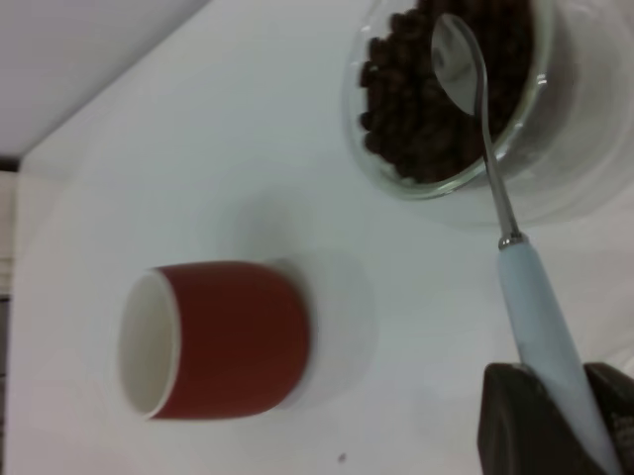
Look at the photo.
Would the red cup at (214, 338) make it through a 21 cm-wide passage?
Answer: Yes.
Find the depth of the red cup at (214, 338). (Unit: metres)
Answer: 0.314 m.
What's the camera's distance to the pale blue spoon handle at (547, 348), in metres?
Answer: 0.117 m.
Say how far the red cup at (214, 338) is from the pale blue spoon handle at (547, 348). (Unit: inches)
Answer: 8.7 in.
